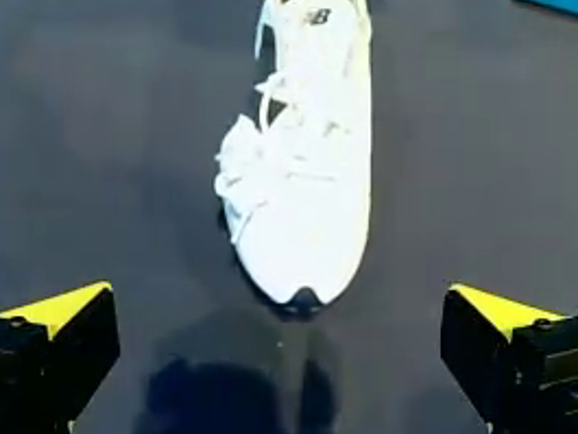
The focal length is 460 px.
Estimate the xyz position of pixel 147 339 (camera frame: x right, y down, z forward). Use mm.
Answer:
(-102, 93, 320)

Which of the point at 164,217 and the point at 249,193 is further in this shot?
the point at 164,217

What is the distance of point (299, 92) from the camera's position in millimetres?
280

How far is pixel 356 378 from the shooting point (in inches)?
12.89

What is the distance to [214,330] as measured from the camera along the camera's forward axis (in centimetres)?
32.7

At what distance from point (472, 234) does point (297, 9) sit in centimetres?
22.9

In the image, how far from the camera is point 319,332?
33.4 centimetres

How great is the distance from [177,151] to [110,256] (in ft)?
0.329

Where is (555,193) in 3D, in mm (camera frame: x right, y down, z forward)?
(251, -12, 384)

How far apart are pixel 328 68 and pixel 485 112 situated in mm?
197

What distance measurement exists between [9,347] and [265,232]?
0.722 feet

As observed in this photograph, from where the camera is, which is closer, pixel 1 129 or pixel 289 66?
pixel 289 66

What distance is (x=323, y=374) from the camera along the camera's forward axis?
0.326 m

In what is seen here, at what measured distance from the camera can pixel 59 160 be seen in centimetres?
34.6

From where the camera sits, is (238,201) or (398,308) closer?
(238,201)

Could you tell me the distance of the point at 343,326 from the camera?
337mm

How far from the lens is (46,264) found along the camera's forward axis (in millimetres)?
324

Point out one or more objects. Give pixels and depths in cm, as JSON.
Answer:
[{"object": "tongue", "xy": [306, 77], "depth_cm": 28.2}]
